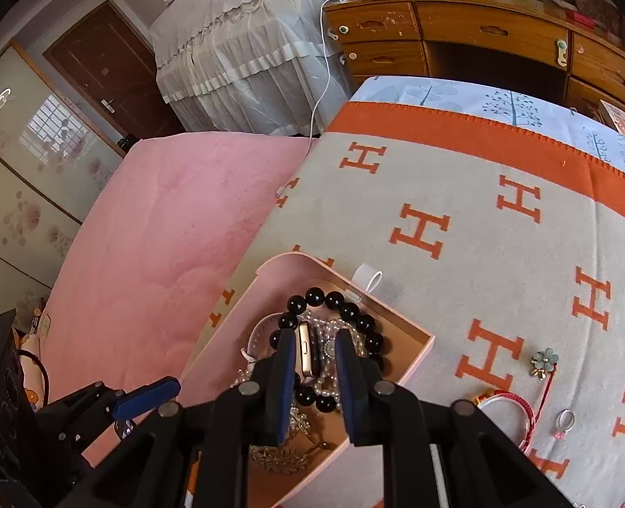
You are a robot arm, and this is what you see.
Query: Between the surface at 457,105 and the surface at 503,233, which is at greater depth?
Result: The surface at 457,105
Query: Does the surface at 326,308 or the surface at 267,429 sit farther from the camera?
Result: The surface at 326,308
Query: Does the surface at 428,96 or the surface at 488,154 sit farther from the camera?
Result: The surface at 428,96
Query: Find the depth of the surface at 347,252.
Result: 9.3 inches
